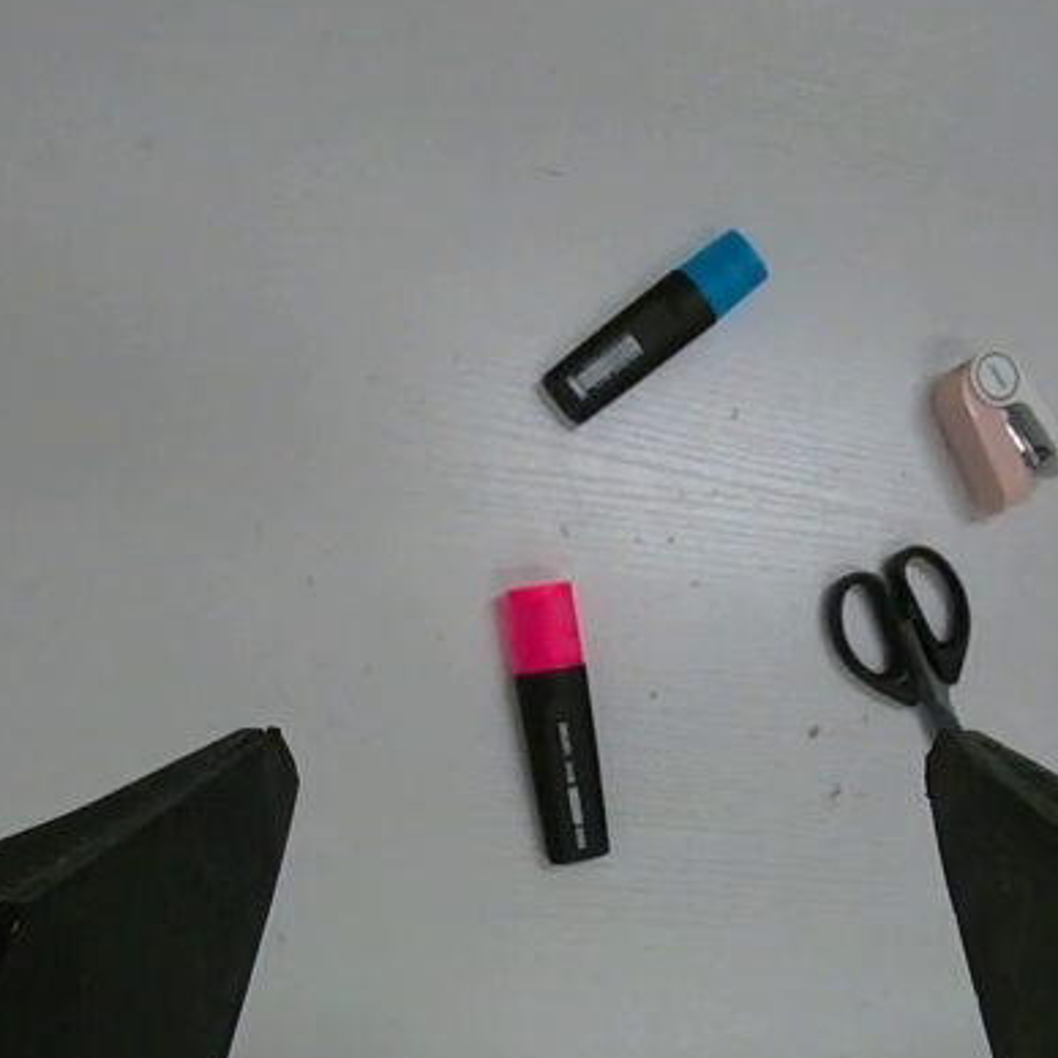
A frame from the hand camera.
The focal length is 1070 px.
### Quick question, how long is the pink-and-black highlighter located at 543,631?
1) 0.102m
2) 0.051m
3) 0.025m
1

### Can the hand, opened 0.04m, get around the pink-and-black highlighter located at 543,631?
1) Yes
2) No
1

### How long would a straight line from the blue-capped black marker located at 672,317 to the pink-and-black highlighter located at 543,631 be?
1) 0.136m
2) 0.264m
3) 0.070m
1

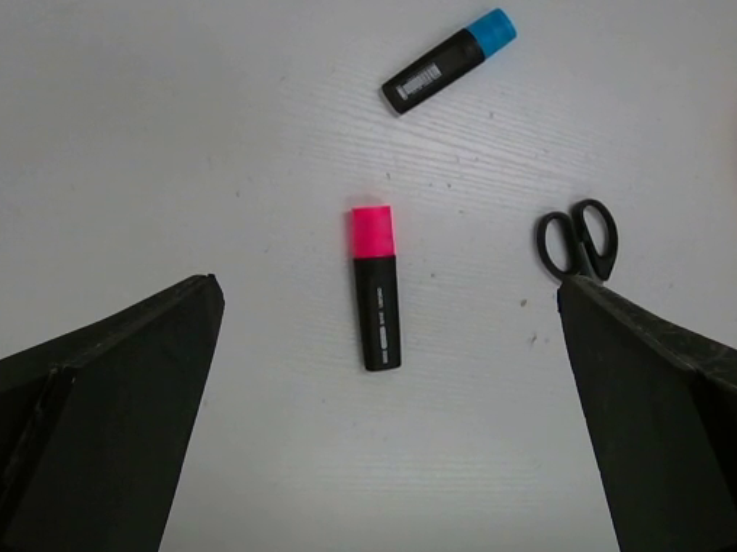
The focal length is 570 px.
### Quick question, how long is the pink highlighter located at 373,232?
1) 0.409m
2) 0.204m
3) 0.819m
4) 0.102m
4

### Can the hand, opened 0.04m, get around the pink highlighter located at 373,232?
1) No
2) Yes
2

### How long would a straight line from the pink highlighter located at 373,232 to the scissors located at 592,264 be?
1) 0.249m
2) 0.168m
2

